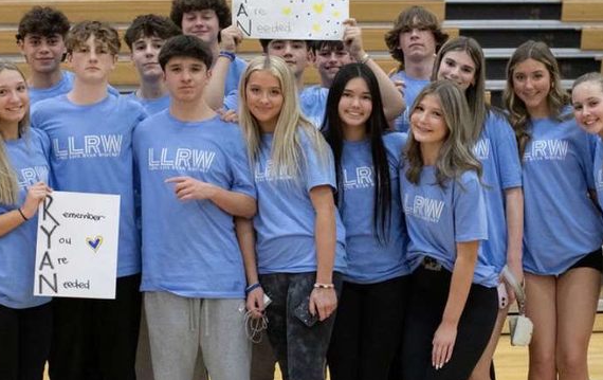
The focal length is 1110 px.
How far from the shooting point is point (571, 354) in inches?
146

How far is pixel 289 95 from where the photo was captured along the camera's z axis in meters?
3.43

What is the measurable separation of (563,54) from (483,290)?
4713 millimetres

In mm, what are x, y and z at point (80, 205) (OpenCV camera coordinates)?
(-669, 48, 3352)

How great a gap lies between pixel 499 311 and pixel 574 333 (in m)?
0.27

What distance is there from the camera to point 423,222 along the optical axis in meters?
3.46

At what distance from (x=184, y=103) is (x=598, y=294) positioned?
1522 millimetres

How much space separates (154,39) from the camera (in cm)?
378

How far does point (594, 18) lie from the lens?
821cm

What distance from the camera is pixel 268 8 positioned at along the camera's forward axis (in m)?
3.94

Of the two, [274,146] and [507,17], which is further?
[507,17]

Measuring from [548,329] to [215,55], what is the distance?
1.54 metres

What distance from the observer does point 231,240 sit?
3463mm

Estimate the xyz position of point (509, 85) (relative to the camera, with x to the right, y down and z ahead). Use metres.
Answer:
(0.71, -0.36, 3.77)

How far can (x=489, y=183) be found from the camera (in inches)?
140

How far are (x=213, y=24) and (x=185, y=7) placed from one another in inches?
4.6

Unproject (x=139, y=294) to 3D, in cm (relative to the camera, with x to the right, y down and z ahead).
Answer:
(-53, 34, 359)

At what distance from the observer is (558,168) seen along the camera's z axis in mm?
3691

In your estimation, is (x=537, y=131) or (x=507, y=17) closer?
(x=537, y=131)

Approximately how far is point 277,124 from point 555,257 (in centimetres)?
104

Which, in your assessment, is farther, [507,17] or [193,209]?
[507,17]
